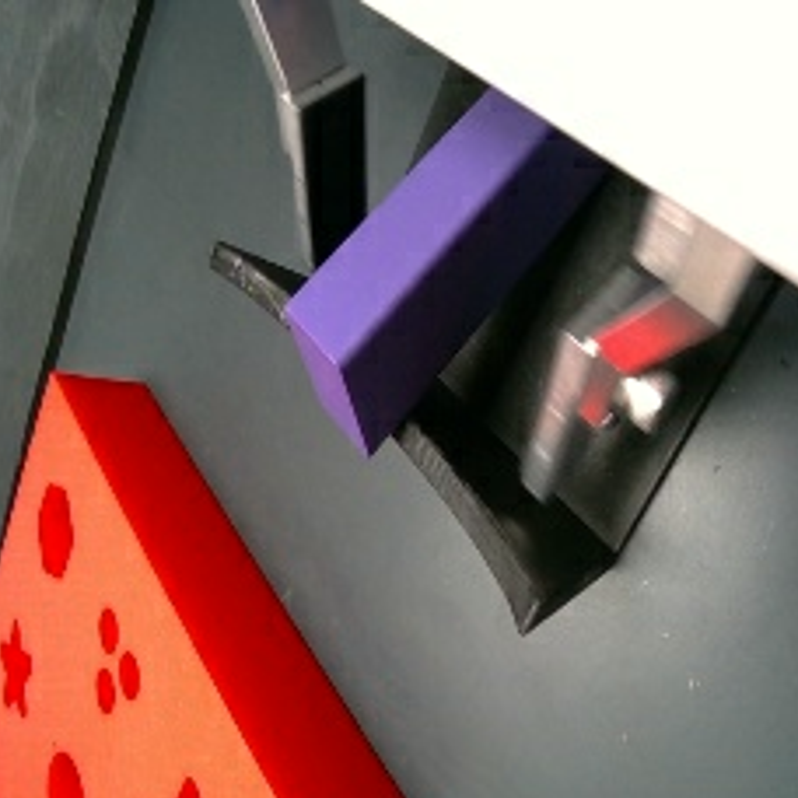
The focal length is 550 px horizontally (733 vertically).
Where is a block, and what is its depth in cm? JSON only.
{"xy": [372, 327], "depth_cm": 11.7}
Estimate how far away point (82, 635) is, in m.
0.247
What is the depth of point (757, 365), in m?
0.149
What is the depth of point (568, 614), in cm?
17.7
